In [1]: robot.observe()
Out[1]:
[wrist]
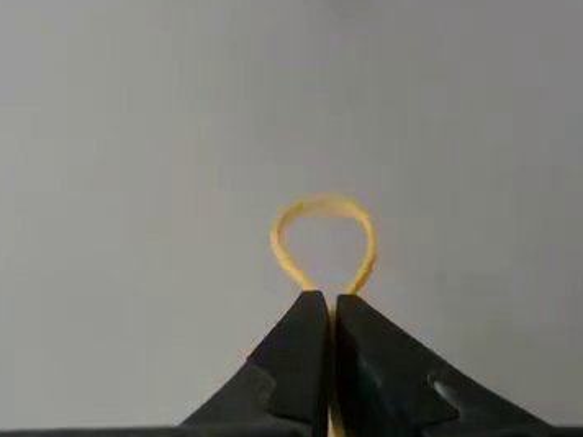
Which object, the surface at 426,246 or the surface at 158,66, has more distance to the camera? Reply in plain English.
Farther: the surface at 158,66

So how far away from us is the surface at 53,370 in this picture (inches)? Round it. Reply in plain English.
Looks like 11 inches.

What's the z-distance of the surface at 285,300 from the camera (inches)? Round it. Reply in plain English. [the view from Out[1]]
Roughly 10 inches.

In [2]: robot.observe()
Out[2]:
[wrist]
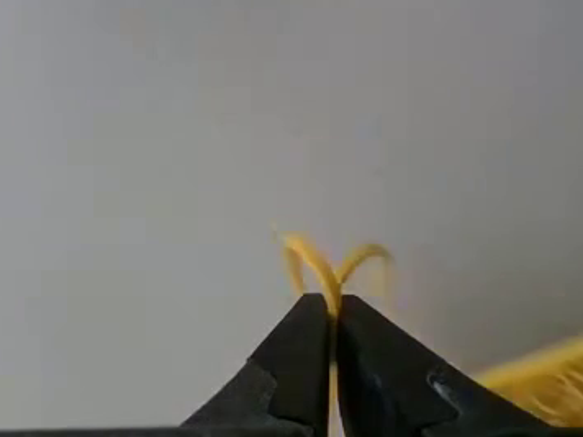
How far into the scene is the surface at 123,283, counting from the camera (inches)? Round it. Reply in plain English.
The depth is 12 inches.

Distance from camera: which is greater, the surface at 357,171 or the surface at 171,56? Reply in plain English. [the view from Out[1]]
It would be the surface at 171,56.

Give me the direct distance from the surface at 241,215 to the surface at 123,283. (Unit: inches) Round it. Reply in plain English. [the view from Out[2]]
roughly 3 inches

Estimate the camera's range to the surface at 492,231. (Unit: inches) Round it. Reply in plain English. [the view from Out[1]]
Its depth is about 10 inches.

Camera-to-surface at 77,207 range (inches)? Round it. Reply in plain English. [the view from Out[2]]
About 12 inches from the camera.

